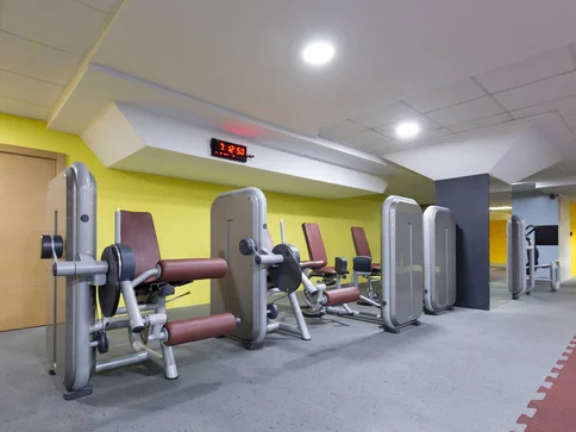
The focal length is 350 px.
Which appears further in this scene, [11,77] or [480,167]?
[480,167]

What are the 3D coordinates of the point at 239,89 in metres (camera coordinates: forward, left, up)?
(3.51, 0.50, 1.28)

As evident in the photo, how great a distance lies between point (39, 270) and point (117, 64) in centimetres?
269

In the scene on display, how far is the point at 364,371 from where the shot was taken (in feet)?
9.01

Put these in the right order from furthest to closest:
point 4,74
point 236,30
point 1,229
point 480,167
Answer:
point 480,167
point 1,229
point 4,74
point 236,30

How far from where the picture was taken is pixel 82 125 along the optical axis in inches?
156

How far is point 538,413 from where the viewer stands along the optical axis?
2161 mm

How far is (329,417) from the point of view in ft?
6.63

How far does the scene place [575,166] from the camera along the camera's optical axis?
24.7 ft

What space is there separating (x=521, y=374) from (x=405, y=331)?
1.32 m

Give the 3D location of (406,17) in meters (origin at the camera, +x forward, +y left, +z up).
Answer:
(2.45, -0.81, 1.37)

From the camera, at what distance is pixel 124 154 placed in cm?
396

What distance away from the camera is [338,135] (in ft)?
16.8

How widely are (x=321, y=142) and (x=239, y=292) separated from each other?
2.79 meters

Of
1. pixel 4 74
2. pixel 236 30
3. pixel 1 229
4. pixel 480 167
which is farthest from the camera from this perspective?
pixel 480 167

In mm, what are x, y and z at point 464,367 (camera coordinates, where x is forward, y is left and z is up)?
(2922, -1417, -1219)

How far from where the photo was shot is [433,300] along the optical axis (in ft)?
16.2

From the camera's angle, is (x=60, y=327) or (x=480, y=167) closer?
(x=60, y=327)

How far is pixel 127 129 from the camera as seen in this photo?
3.65 metres

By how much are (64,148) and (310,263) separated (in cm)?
344

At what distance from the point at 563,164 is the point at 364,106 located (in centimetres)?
570

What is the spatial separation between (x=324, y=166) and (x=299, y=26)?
3.67m

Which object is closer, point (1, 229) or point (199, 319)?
point (199, 319)
